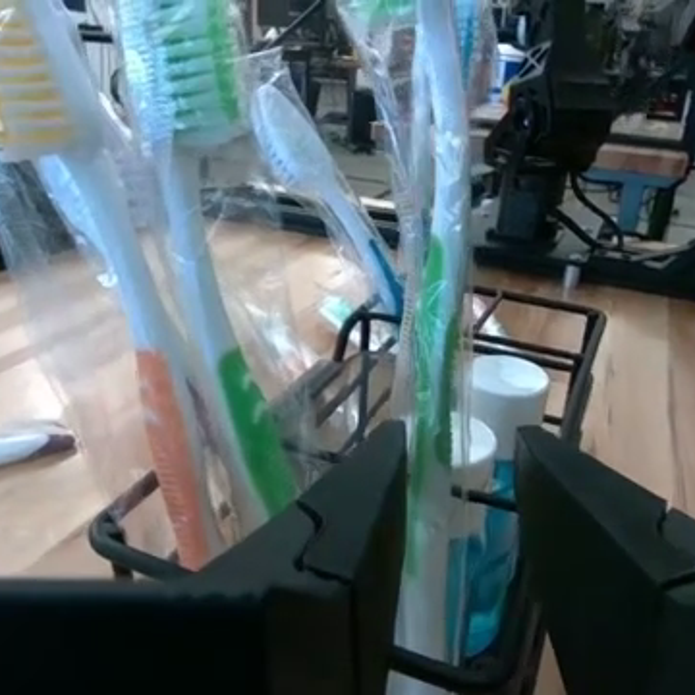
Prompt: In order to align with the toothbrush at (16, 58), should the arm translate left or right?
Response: left

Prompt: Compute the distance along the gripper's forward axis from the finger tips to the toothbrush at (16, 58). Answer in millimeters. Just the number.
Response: 7

